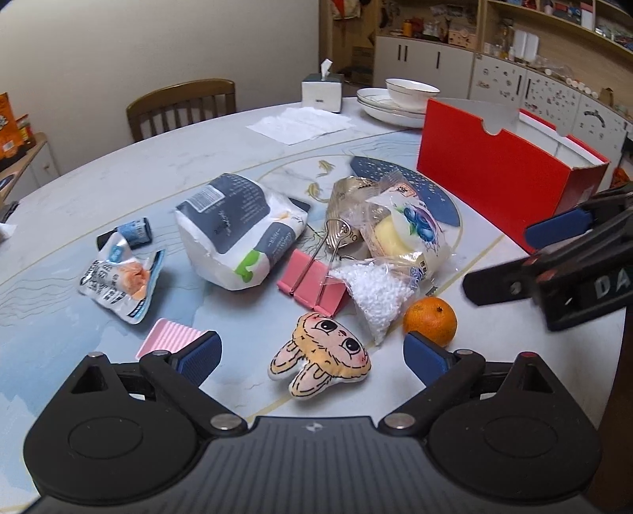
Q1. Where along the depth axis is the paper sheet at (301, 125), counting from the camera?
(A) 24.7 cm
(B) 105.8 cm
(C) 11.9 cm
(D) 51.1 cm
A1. D

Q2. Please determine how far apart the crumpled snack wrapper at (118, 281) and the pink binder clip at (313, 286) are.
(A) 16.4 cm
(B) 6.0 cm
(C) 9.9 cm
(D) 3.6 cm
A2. A

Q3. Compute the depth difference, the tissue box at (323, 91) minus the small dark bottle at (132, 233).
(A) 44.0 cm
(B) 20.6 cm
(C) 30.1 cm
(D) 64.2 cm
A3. C

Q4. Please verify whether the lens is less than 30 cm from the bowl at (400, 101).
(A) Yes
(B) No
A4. B

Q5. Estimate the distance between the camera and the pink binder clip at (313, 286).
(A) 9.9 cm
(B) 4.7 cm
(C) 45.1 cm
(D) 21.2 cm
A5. D

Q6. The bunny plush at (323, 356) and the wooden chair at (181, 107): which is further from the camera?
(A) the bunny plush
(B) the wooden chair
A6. B

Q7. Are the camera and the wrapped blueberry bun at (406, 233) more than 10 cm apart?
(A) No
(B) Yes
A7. B

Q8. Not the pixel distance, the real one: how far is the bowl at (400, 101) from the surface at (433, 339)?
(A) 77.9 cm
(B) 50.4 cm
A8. B

